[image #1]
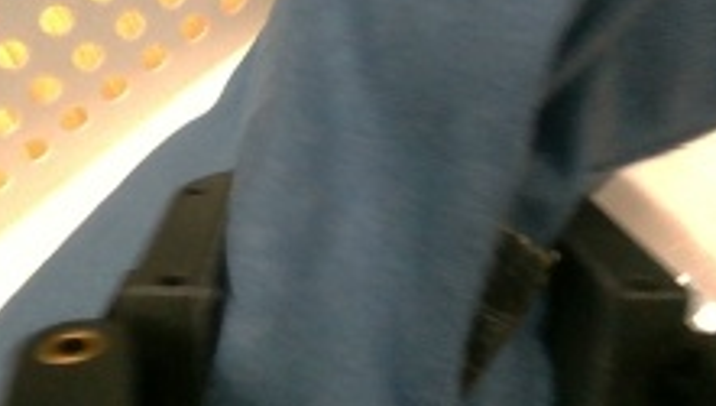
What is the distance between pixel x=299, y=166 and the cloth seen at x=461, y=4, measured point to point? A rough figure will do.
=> ~2cm.
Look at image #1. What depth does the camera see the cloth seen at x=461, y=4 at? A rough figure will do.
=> ~7cm.
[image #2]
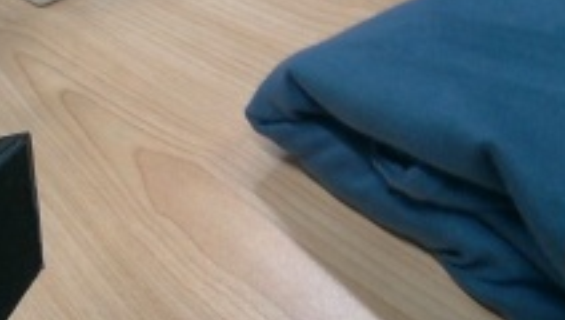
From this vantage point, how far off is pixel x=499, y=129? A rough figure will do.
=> ~13cm.
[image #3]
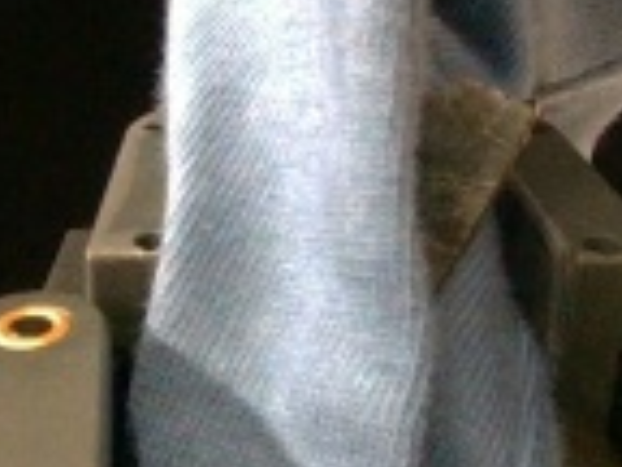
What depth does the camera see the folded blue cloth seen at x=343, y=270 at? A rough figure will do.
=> ~7cm.
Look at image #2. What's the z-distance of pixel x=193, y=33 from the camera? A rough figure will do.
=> ~27cm.
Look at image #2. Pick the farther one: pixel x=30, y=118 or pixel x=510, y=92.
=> Pixel x=30, y=118.
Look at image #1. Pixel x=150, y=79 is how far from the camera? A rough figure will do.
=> ~21cm.
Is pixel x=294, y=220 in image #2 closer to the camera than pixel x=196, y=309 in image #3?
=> No.
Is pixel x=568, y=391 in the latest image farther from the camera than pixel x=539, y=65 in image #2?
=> No.
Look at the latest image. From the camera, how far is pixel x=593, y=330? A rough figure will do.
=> ~8cm.
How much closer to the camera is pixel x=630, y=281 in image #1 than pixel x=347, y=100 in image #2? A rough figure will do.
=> 7cm.
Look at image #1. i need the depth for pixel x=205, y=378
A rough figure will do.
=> ~7cm.
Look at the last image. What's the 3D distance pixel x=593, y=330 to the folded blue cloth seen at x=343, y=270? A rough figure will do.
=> ~2cm.
